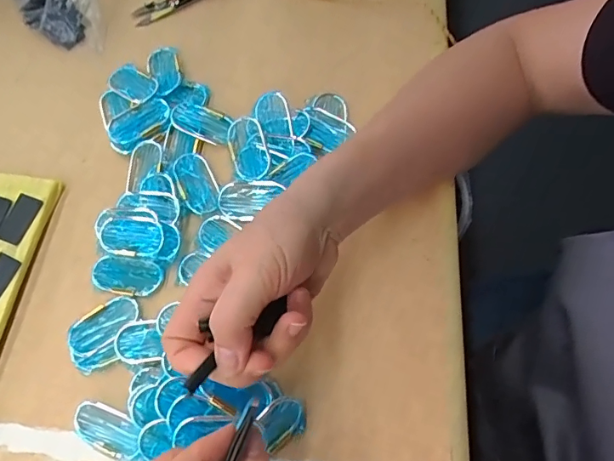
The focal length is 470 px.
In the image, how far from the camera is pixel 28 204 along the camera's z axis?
39.3 cm

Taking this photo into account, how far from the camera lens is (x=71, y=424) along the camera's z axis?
33.5 centimetres

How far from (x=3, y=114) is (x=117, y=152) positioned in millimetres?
125

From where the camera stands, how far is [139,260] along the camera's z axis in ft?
1.222

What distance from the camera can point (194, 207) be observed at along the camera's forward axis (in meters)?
0.392

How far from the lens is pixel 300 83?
1.914 feet

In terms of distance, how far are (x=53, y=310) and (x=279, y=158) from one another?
0.219 metres

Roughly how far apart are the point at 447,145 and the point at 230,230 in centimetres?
18.0

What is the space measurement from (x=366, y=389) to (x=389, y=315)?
56mm

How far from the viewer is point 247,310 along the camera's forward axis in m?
0.250

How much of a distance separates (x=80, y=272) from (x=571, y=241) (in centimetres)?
36.3

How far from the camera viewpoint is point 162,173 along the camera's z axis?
0.399 metres

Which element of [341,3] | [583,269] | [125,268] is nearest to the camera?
[583,269]

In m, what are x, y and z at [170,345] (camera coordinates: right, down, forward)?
(-0.082, 0.069, 0.279)

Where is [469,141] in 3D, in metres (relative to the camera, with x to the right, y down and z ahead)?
(0.120, -0.066, 0.363)

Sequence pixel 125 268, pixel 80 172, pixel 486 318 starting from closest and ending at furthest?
pixel 125 268 < pixel 80 172 < pixel 486 318

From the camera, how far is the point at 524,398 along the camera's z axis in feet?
1.352

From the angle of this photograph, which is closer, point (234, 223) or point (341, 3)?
point (234, 223)

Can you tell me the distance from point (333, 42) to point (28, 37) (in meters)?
0.309

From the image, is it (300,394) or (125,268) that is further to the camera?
(125,268)

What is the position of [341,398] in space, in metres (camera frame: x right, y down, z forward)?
(0.024, 0.118, 0.331)

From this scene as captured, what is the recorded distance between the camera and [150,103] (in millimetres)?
430

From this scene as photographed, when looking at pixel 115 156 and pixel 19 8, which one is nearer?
pixel 115 156
